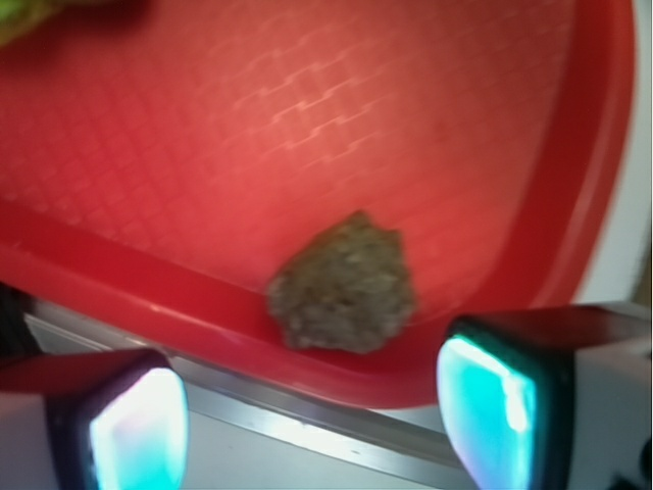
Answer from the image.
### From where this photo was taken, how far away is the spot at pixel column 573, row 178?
97 millimeters

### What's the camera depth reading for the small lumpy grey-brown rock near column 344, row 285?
88 millimeters

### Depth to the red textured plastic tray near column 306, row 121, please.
102 millimeters

